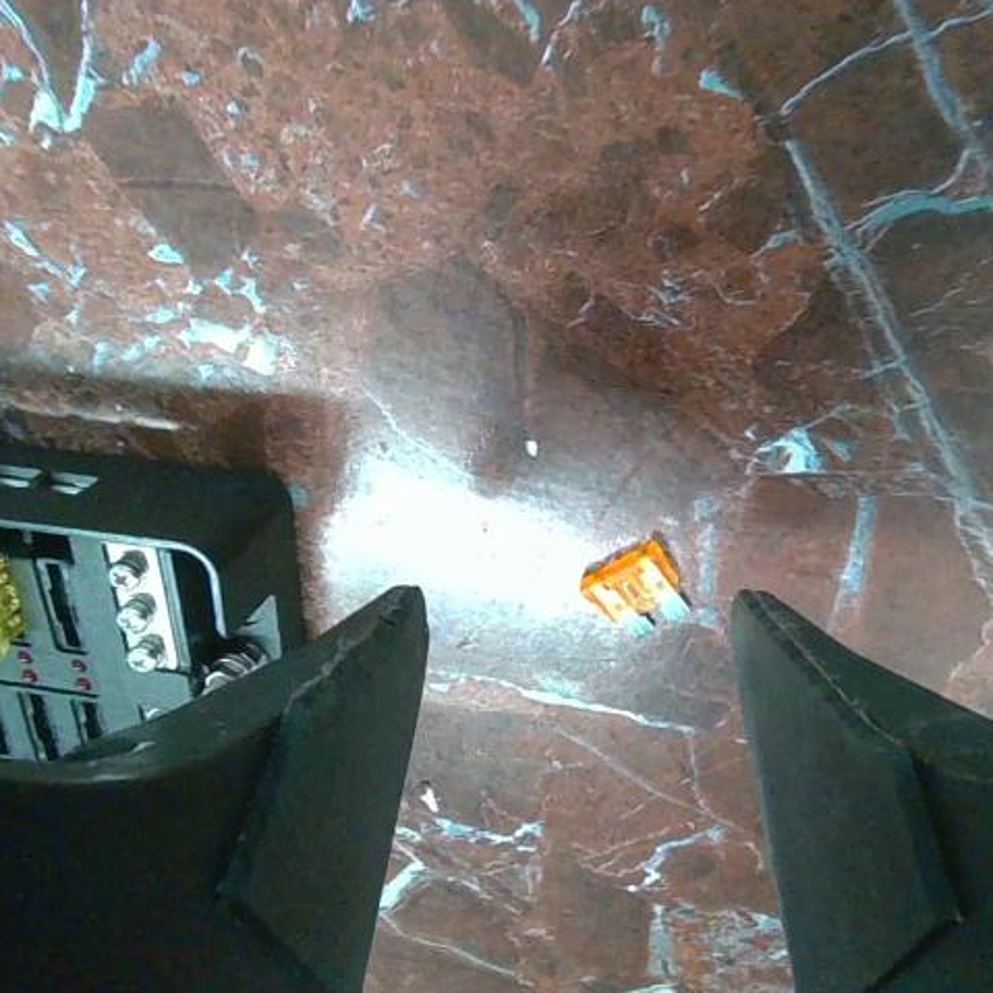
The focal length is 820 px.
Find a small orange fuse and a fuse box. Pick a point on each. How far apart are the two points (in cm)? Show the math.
Small orange fuse: at (635, 587), depth ≈ 17.2 cm
Fuse box: at (96, 589), depth ≈ 15.9 cm
Offset in the image plane ≈ 10.7 cm
Depth offset = 17.2 − 15.9 = 1.3 cm
Total distance = √(offset in the image plane² + depth offset²) = √(10.7² + 1.3²) = 10.8 cm
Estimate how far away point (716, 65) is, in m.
0.129
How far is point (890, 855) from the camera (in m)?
0.075
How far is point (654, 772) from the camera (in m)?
0.197
